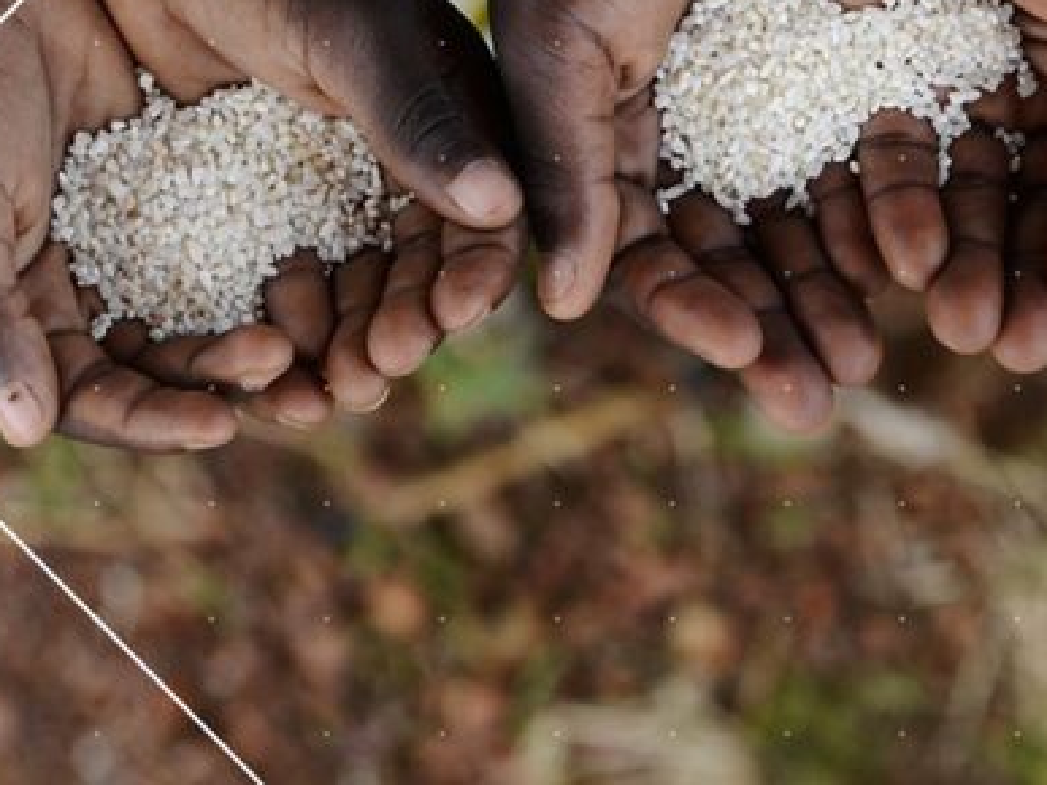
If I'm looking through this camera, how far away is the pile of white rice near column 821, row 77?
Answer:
637 millimeters.
